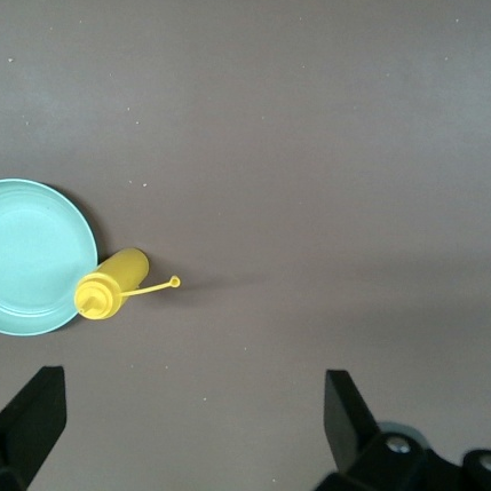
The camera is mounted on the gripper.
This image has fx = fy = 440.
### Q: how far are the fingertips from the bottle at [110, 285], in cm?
28.2 cm

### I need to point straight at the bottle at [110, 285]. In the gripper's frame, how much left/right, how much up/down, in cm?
left: 10.1 cm / down: 3.5 cm

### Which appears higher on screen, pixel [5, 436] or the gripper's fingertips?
the gripper's fingertips

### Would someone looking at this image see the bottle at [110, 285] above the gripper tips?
yes

